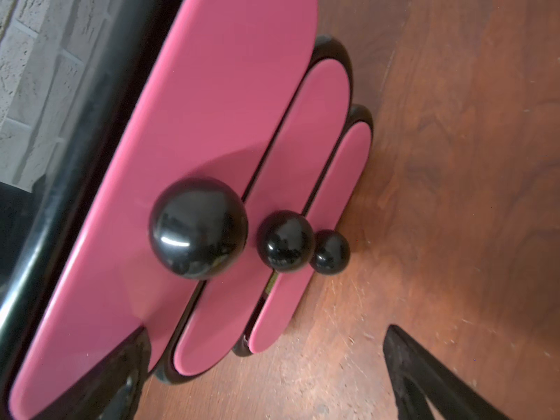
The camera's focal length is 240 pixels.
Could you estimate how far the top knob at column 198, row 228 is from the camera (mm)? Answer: Approximately 67mm.
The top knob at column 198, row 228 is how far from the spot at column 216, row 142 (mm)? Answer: Approximately 31mm.
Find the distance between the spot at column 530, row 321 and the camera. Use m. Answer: Approximately 0.137m.
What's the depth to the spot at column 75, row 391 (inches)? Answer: Approximately 2.4in.
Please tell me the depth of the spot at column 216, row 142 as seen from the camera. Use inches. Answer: Approximately 3.2in.
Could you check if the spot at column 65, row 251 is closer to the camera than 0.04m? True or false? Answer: False.
